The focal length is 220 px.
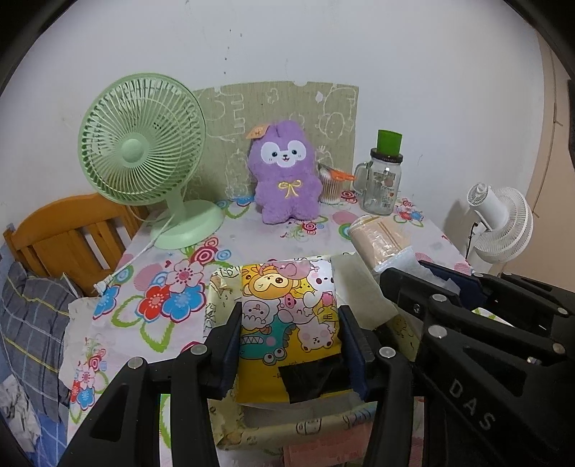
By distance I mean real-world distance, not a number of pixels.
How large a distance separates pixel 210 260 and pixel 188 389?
329mm

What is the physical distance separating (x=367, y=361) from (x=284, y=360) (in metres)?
0.04

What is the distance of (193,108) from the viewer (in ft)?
0.79

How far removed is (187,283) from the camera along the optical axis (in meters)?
0.32

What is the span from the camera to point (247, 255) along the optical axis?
0.37 meters

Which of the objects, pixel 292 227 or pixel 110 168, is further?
pixel 292 227

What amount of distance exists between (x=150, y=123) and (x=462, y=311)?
35.7cm

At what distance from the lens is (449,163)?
0.55 metres

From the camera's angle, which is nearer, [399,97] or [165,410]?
[165,410]

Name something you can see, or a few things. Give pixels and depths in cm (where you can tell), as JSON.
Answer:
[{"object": "green desk fan", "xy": [144, 162], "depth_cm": 24.5}, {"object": "beige pack", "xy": [381, 237], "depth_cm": 13.6}, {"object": "yellow cartoon-print tissue pack", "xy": [288, 309], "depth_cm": 10.4}, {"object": "pale yellow fabric storage box", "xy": [223, 287], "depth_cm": 20.1}, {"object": "white fan", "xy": [503, 223]}, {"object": "cotton swab holder", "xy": [331, 187], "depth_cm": 48.0}]

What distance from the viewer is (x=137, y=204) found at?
30.1 centimetres

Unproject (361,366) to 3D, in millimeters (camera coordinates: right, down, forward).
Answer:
(26, 42, 70)

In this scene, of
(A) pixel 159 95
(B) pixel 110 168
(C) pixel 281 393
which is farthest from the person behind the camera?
(B) pixel 110 168

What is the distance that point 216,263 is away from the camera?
36.0 cm

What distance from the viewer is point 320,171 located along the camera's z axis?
489 mm

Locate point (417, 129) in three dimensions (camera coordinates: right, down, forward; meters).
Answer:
(0.357, -0.341, 0.473)

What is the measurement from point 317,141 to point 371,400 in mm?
527

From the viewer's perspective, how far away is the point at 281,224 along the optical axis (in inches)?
17.53
